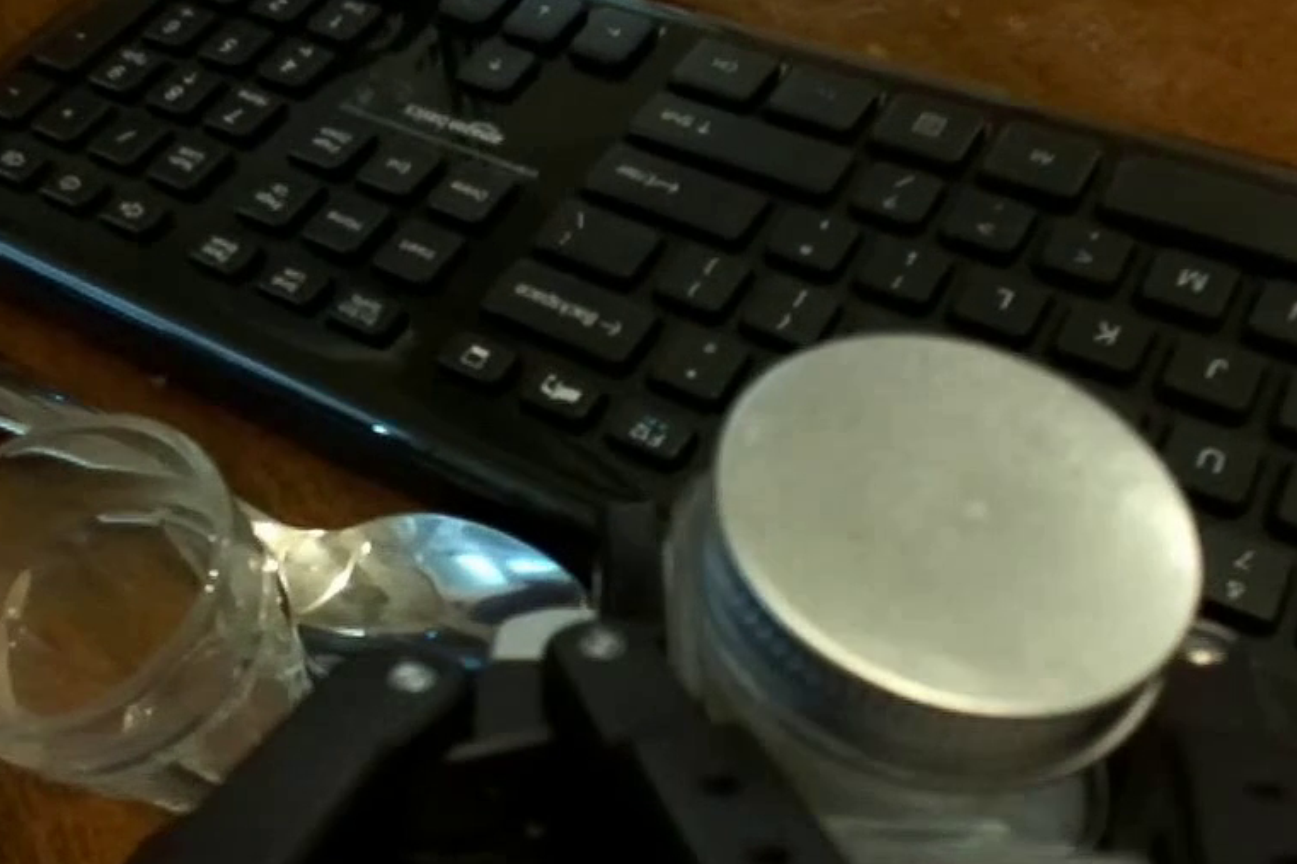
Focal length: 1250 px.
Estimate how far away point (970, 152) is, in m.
0.254
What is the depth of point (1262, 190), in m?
0.237
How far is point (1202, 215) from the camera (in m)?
0.235
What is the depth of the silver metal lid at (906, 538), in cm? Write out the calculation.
Real size: about 4.2 cm
Edge pixels: (717, 446), (1164, 665)
Apparent size = sqrt((1164 - 717)^2 + (665 - 446)^2) = 498 px
Distance = focal length * real size / apparent size = 1250 * 4.2 / 498 = 10.5 cm
